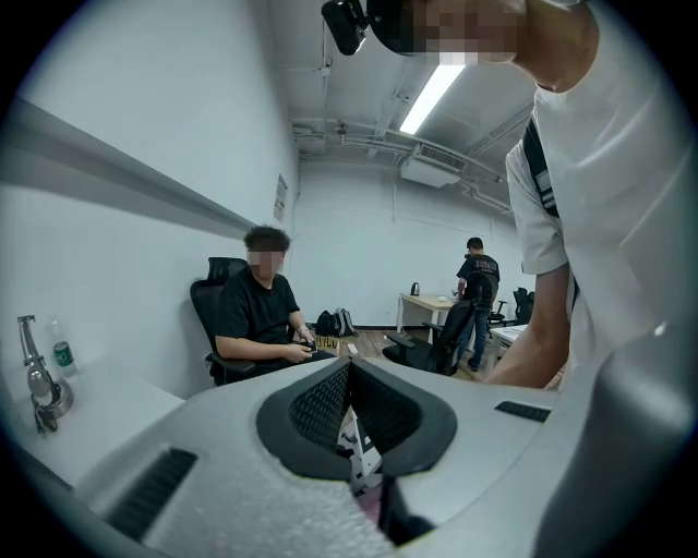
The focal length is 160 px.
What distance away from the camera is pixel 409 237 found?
252.0 centimetres

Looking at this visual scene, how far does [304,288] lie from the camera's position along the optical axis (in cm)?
241.3

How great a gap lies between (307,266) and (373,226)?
3.890ft

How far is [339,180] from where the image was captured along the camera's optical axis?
7.677ft

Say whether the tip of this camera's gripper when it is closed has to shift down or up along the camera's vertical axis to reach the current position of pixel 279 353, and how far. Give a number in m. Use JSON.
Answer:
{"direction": "down", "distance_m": 0.318}

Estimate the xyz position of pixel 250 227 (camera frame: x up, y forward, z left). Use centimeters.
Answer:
(45.0, 134.3, 89.8)

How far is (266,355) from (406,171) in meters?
2.776

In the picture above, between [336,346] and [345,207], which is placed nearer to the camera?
[336,346]

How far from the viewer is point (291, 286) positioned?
238.8 cm

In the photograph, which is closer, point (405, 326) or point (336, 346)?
point (336, 346)

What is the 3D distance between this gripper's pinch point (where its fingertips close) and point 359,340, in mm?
2270

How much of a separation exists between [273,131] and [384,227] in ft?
6.321

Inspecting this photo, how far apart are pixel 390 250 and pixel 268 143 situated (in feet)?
6.904

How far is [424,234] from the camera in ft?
8.345

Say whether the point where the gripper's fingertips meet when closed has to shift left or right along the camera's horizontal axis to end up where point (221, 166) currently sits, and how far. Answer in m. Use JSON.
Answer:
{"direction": "left", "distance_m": 0.769}

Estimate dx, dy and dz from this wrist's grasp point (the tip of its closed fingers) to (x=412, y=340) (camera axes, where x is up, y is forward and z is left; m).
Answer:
(-0.560, 1.325, -0.603)

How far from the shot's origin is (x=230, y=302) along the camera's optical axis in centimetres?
70.8

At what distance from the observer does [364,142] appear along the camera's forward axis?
1.941 metres

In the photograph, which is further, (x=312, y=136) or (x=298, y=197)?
(x=298, y=197)

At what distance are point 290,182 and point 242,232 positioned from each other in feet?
3.844

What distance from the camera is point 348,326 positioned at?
7.788ft

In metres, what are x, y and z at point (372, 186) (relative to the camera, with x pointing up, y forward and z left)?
(1.420, 2.400, -0.384)

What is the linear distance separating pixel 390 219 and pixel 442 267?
1.217 m

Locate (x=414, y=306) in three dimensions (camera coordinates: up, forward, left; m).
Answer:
(-0.512, 2.590, -1.110)

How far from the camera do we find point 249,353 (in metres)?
0.654
